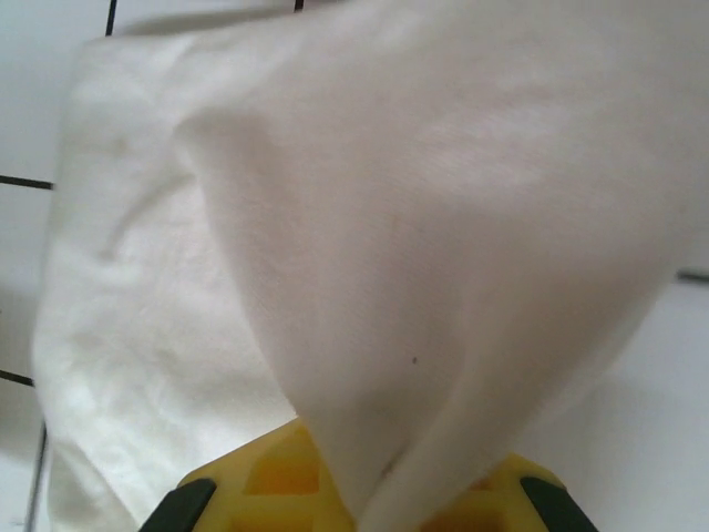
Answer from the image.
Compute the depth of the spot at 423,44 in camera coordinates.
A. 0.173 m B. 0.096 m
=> A
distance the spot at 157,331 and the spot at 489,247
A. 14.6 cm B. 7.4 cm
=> A
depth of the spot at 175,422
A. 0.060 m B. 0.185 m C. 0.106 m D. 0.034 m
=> B
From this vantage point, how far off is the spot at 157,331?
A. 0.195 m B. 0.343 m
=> A
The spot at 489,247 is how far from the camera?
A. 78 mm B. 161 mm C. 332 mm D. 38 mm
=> B
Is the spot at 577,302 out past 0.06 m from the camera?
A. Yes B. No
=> A
